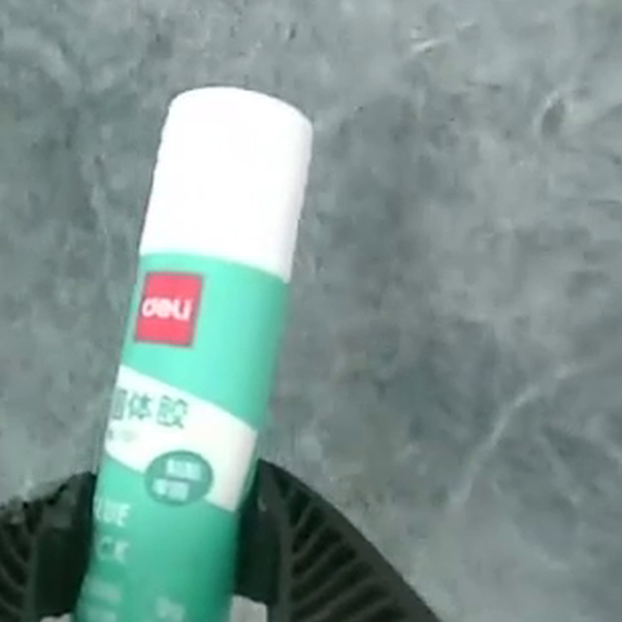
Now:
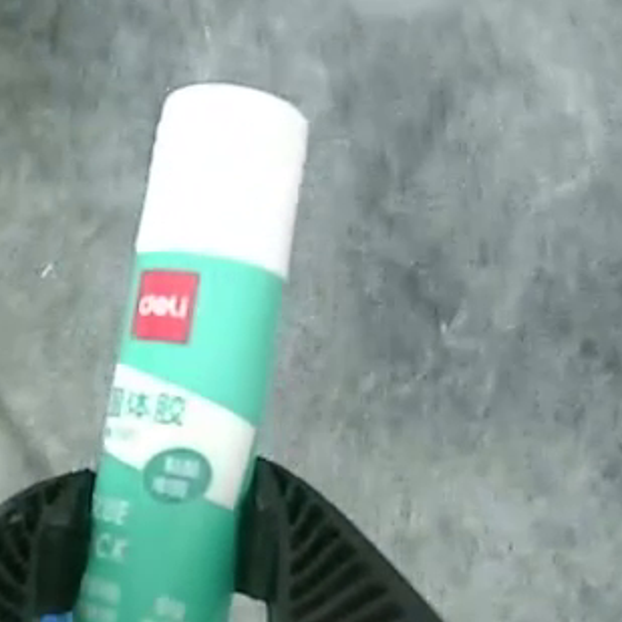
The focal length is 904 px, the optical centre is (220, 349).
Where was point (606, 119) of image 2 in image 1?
out of view
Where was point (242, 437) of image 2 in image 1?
moved
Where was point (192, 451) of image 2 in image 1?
moved
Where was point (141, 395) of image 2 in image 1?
moved
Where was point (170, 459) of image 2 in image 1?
moved
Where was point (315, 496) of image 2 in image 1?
on the gripper
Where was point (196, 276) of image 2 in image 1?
moved
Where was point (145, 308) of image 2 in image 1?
moved
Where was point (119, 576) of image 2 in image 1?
moved
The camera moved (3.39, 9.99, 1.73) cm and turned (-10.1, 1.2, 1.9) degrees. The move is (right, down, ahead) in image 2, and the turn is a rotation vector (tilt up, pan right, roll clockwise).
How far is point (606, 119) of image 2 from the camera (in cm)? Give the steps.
Same point in image 1: out of view, so can't triangulate
Depth ≈ 18.3 cm
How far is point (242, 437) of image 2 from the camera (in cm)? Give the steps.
Same point in image 1: it moved, so can't triangulate
Depth ≈ 12.7 cm
